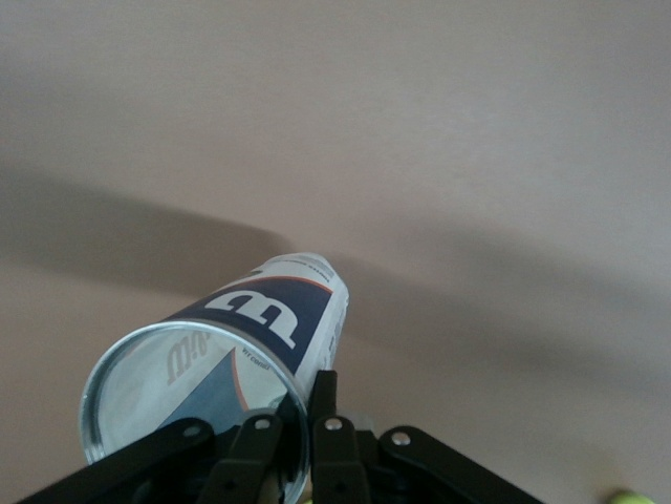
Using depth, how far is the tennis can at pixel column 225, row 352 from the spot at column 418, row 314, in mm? 258
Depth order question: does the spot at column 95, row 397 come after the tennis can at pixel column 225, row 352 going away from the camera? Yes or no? no
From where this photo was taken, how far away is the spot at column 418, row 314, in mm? 426
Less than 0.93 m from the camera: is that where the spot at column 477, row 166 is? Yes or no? yes
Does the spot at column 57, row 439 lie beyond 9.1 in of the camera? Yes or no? yes
